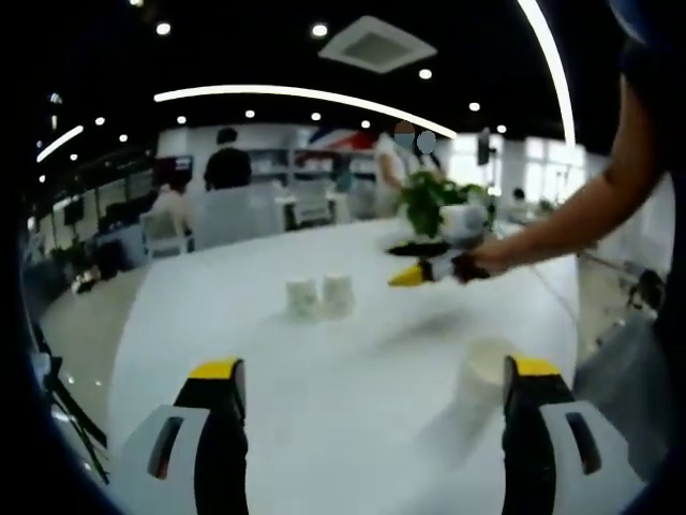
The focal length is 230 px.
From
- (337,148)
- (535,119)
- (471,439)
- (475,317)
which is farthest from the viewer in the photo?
(337,148)

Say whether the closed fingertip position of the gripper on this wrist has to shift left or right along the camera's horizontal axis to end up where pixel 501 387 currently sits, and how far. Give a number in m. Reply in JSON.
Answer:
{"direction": "right", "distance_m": 0.130}

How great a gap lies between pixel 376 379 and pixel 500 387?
17.7 centimetres

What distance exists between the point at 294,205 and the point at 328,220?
55.0cm

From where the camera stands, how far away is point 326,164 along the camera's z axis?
5.399m

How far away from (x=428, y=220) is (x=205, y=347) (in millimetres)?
768

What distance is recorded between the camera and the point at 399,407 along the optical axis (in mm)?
250

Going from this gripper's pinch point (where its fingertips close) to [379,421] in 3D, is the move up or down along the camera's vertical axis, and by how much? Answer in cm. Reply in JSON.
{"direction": "down", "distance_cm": 13.9}

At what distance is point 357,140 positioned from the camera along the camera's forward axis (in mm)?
5786

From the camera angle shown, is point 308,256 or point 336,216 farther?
point 336,216

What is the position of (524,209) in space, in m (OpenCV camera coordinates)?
(2.680, -0.919, 3.119)

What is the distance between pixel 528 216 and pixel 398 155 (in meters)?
2.629

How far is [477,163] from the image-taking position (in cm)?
208.9

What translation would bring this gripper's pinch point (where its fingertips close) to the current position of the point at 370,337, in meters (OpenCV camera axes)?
(0.010, 0.078, 0.264)

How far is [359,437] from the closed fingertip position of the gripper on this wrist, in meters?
0.169

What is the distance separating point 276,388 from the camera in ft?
0.870

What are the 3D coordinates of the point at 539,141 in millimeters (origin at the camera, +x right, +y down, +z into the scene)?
(4186, -2967, 3718)

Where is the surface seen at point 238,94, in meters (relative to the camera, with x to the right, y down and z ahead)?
(-2.785, -3.682, 3.364)

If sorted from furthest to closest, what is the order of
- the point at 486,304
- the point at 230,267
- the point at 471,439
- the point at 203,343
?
the point at 230,267
the point at 486,304
the point at 203,343
the point at 471,439

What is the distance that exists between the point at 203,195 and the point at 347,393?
3.413ft

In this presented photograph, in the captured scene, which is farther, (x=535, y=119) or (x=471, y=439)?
(x=535, y=119)

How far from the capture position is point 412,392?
27.3cm

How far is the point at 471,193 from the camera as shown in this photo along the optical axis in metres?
0.756

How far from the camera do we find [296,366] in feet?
1.023

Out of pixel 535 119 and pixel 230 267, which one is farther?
pixel 535 119

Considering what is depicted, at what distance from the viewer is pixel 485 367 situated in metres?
0.192

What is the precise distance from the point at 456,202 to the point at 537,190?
5.351m
